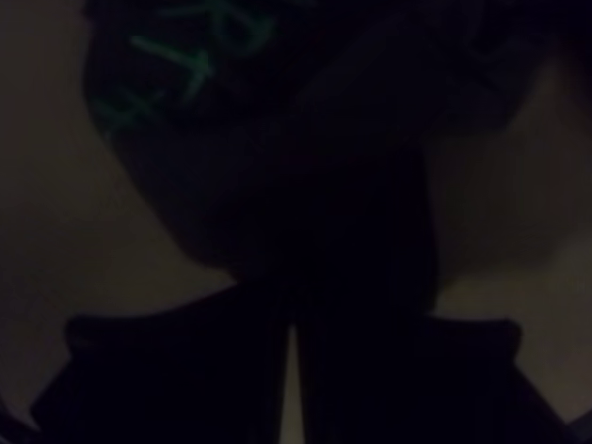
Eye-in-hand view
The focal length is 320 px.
What's the length of the vector from point (x=131, y=257) to point (x=169, y=303)?
[1] 3.3 inches [2] 1.1 inches [3] 1.9 inches
[2]
Estimate the real-world distance between point (x=53, y=4) and point (x=80, y=106).
[1] 4.9 inches [2] 2.6 inches
[1]
the camera and point (x=131, y=257) more than 2.6 inches apart?
[1] Yes [2] No
[1]
From the camera, how far is point (x=53, y=4)?
[1] 11.3 inches [2] 21.5 inches [3] 5.9 inches
[3]
